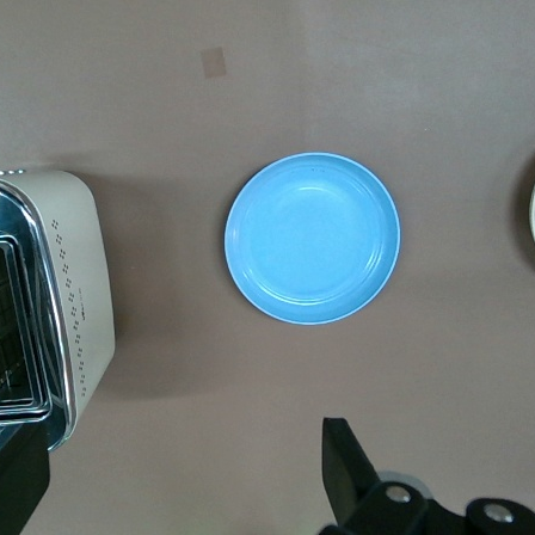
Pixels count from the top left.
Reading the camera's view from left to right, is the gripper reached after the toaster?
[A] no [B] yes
B
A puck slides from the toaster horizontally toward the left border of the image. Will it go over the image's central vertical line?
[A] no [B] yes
A
